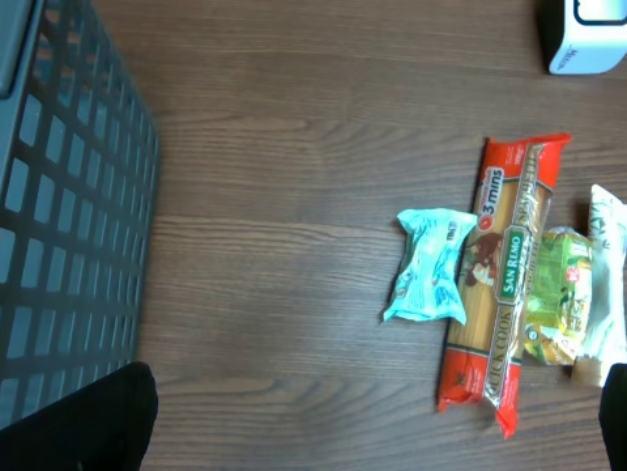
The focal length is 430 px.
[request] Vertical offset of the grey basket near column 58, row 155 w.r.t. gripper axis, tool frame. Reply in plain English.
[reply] Nudge it 0.008 m up.
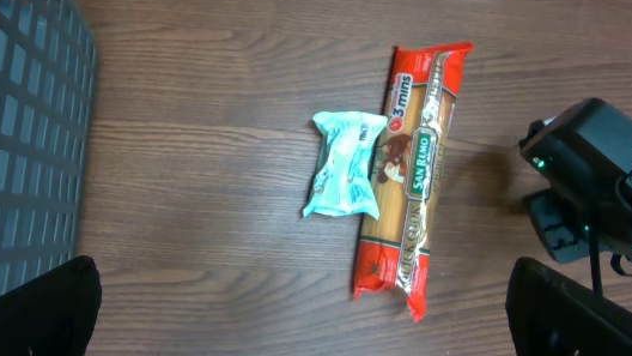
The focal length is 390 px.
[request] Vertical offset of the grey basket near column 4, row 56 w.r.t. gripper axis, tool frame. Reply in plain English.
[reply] Nudge it 0.011 m up.
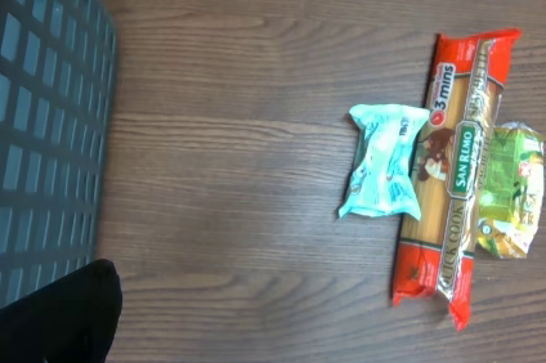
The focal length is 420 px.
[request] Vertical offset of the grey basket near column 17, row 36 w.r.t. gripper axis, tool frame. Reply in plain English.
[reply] Nudge it 0.015 m up.
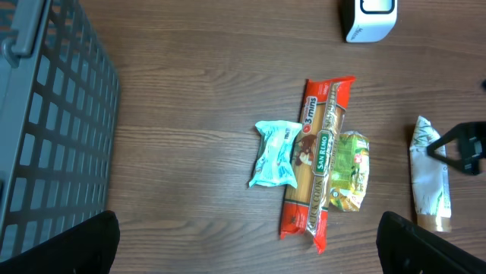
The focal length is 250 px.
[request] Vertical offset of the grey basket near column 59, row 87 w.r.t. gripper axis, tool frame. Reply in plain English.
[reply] Nudge it 0.008 m up.
